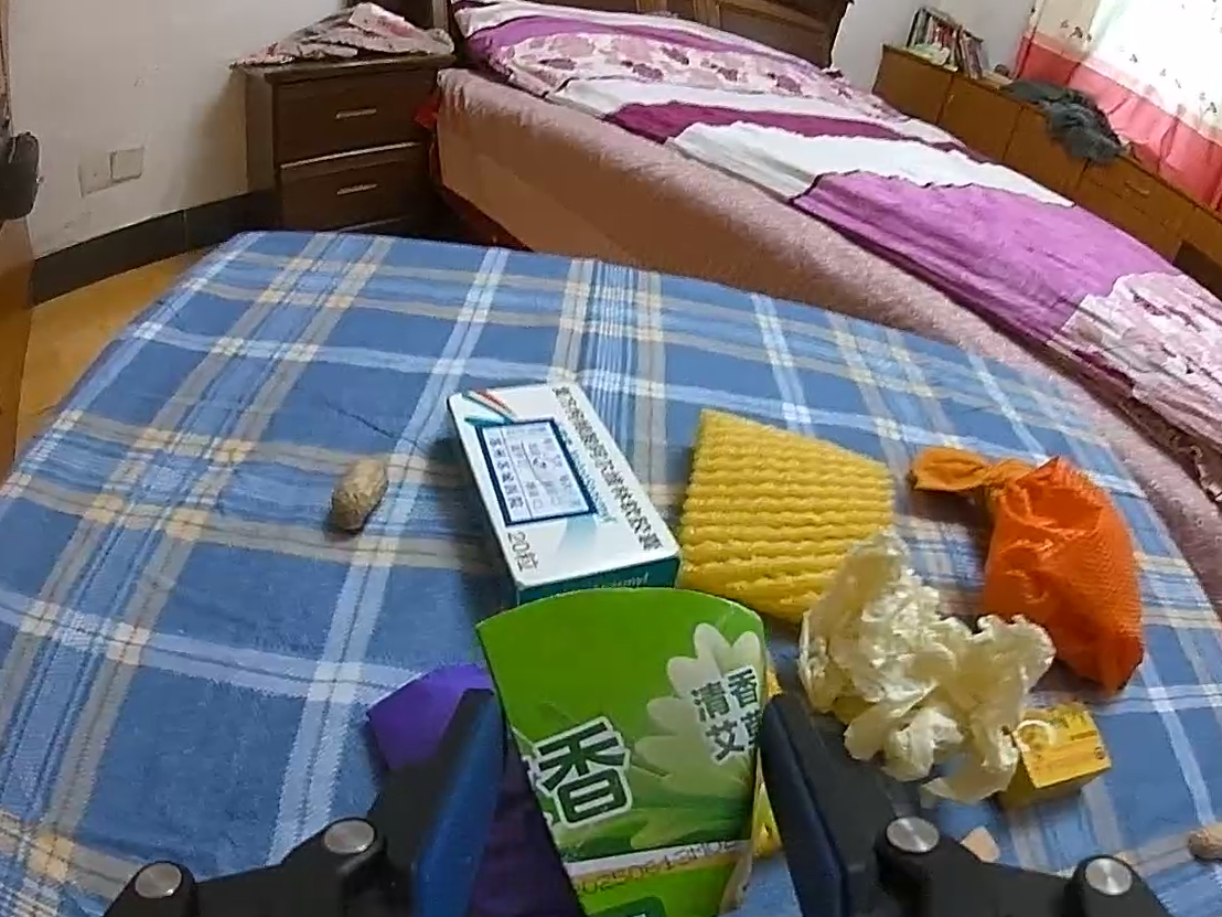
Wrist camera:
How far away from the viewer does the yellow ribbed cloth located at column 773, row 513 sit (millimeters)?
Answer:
216 millimeters
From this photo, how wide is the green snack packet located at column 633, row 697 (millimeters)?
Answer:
42 millimeters
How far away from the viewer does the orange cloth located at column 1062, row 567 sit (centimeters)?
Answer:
20 centimeters
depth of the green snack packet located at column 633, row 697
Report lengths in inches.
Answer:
5 inches
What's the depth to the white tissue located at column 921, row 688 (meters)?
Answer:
0.16 meters
